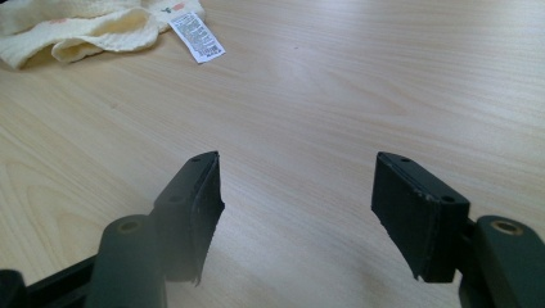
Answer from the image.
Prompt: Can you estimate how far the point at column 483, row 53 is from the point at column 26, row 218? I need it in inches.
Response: Best guess: 12.8 inches.

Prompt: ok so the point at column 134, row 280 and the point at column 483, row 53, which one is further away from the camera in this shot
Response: The point at column 483, row 53, it's more distant.

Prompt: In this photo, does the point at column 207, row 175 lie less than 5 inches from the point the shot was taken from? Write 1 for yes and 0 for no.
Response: 1

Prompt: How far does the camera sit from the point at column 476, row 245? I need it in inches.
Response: 2.5 inches, roughly.

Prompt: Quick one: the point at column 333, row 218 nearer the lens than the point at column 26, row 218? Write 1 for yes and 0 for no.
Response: 1

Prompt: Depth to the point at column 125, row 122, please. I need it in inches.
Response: Looks like 8.4 inches.

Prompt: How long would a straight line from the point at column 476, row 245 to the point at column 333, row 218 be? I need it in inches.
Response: Roughly 3.1 inches in a straight line.

